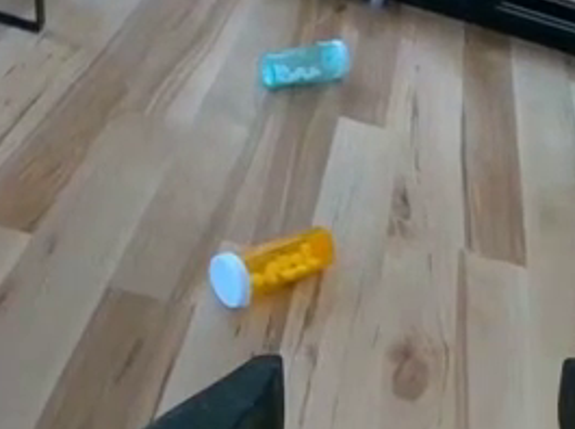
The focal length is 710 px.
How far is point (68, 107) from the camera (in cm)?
42.1
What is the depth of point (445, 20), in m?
0.638
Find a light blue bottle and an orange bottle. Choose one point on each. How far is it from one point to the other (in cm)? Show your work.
Light blue bottle: pixel (307, 66), depth ≈ 49.5 cm
Orange bottle: pixel (252, 271), depth ≈ 34.8 cm
Gap across the image ≈ 14.5 cm
Depth gap = 49.5 - 34.8 = 14.7 cm
Distance = sqrt(gap across the image^2 + depth gap^2) = sqrt(14.5^2 + 14.7^2) = 20.6 cm
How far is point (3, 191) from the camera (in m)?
0.364
